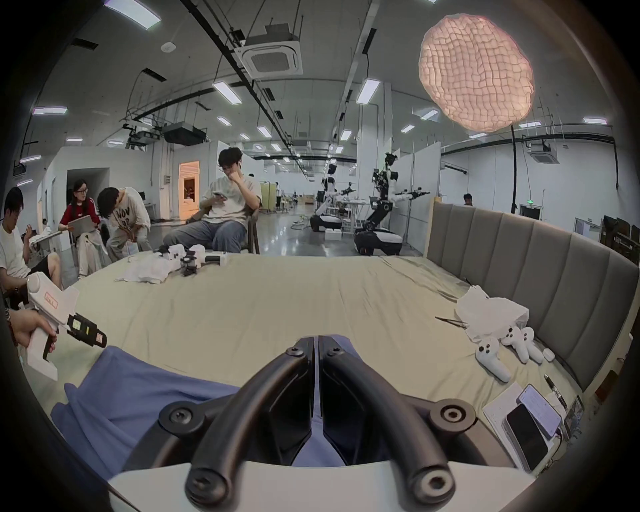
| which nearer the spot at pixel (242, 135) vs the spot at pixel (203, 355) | spot at pixel (203, 355) |
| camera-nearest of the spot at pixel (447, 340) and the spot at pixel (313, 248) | spot at pixel (447, 340) |
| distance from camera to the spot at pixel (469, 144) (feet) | 16 |
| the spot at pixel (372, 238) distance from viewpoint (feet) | 8 |
